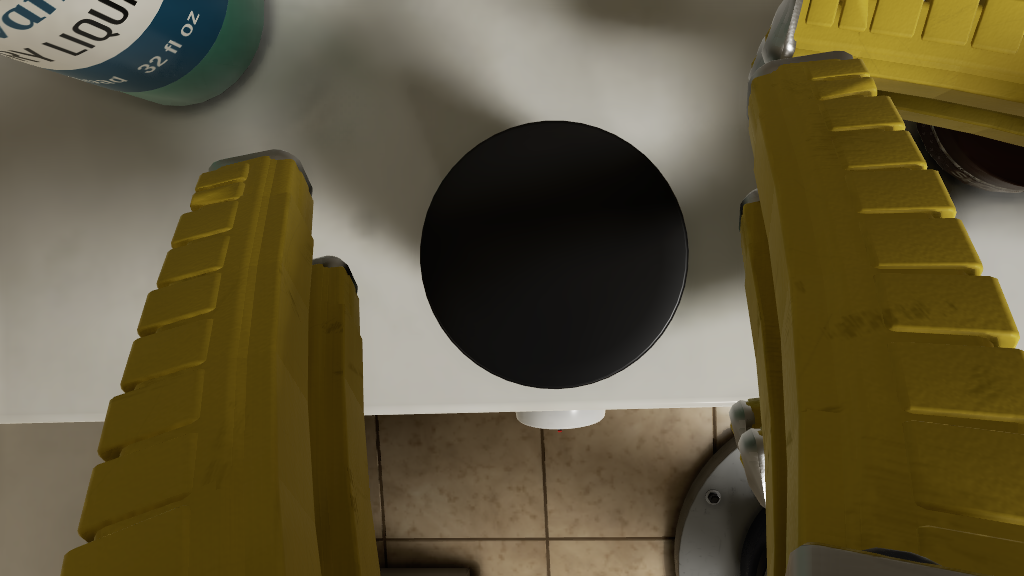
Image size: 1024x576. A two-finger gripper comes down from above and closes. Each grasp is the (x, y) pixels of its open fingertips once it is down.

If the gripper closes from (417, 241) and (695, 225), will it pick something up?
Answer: Yes

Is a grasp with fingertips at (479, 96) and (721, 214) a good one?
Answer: Yes

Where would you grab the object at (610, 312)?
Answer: [[454, 155], [655, 352]]

